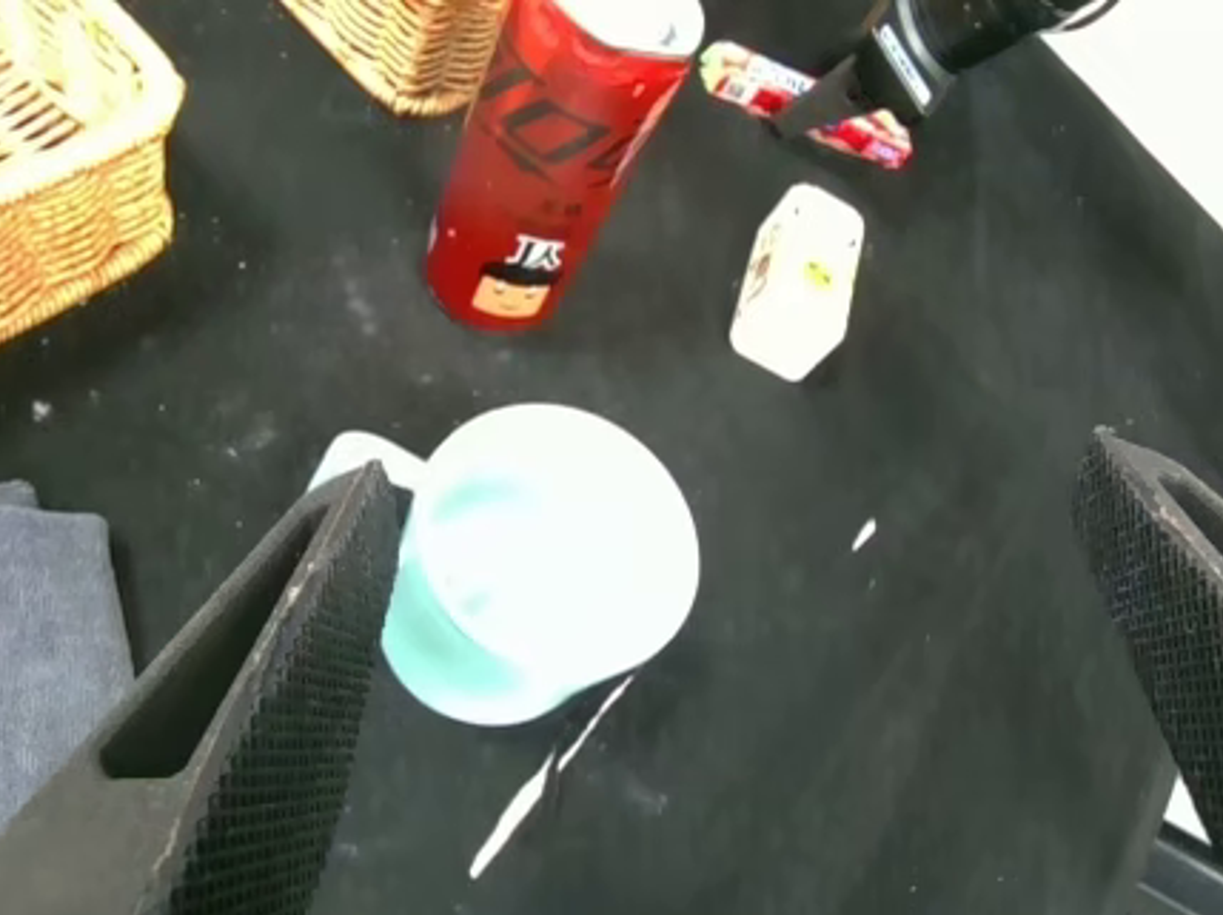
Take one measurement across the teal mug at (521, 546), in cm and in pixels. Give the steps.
True size ≈ 7.7 cm
Edges: (466, 425), (587, 689)
Apparent size = sqrt((587 - 466)^2 + (689 - 425)^2) = 290 px
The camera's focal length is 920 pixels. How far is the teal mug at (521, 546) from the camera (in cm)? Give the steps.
Distance from the camera = focal length * true size / apparent size = 920 * 7.7 / 290 = 24.4 cm
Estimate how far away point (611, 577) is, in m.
0.249
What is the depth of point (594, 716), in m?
0.331
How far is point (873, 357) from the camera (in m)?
0.474
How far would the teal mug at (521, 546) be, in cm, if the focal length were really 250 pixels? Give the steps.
Distance from the camera = focal length * true size / apparent size = 250 * 7.7 / 290 = 6.6 cm
